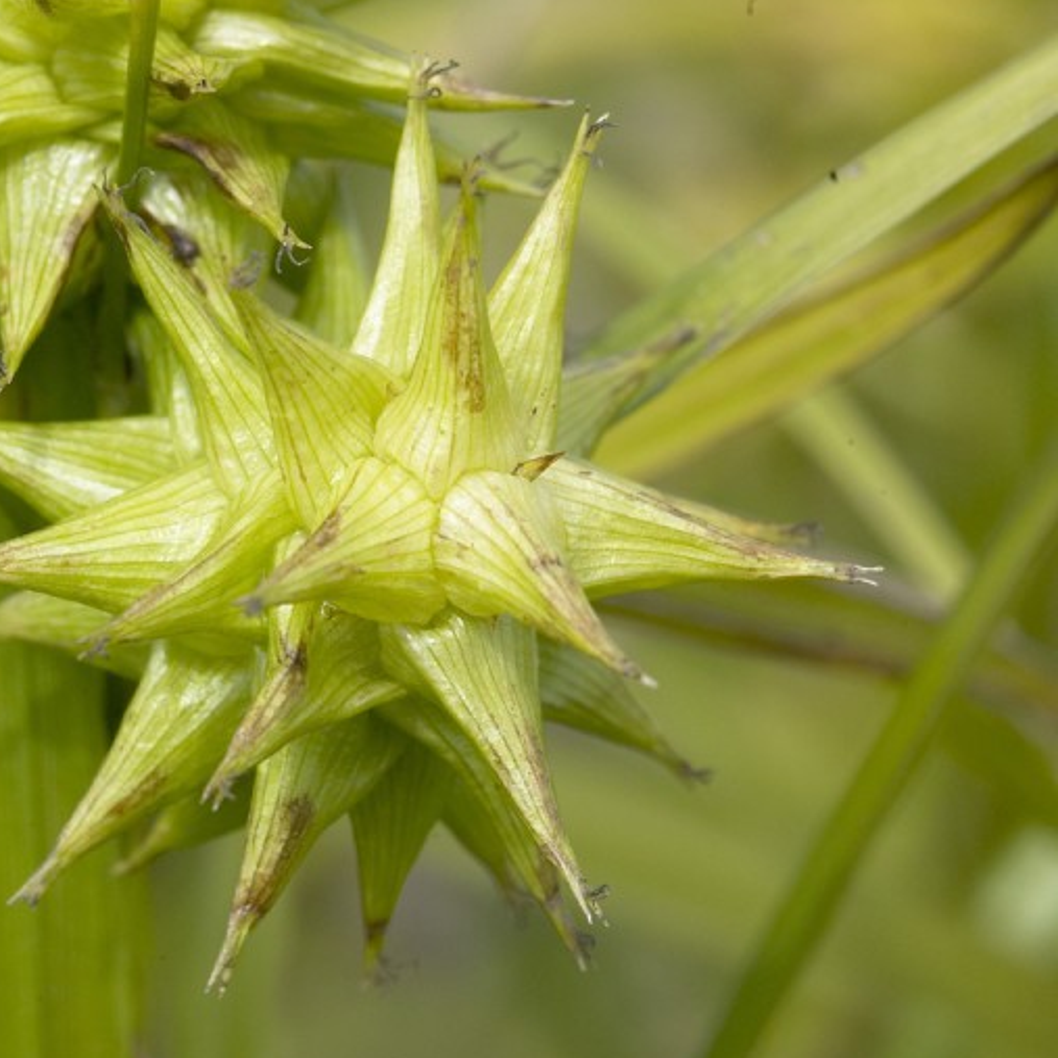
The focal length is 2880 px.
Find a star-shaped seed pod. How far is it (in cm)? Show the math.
Location: (347, 558)
Edges: (38, 892), (589, 124)
Size in pixels = sqrt((589 - 38)**2 + (892 - 124)**2) = 945 px
Actual size ~ 2.8 cm
Depth = focal length * actual size / size in pixels = 2880 * 2.8 / 945 = 8.5 cm
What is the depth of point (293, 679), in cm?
8.2
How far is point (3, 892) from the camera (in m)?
0.10
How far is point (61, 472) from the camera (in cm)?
8.8
